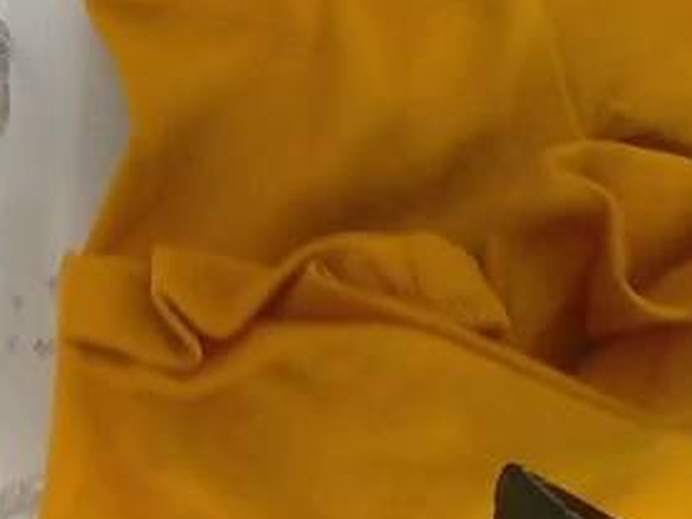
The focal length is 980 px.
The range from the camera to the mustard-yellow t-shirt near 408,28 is 0.208 m.
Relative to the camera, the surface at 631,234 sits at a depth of 0.219 m.
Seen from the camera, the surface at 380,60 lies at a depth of 0.207 m.
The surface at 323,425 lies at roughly 0.187 m from the camera.
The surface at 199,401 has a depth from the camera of 0.187 m.
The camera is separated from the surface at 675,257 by 0.225 m.
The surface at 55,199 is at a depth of 0.215 m.
